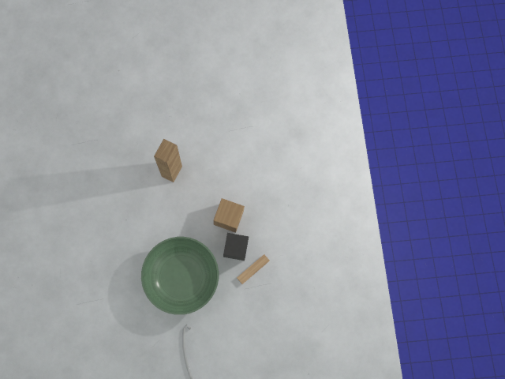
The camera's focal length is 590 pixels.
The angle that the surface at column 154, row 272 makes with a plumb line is 50 degrees.
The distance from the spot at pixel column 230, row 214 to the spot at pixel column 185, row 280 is 13.7cm.
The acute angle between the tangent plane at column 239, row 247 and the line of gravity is 90 degrees.
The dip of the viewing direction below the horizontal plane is 76 degrees.
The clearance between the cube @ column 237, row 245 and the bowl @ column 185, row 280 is 1.5cm.
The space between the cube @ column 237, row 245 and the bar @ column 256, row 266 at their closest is 1.4cm.
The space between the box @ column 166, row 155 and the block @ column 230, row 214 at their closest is 9.3cm.
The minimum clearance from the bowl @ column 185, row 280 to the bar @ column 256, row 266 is 3.8cm.
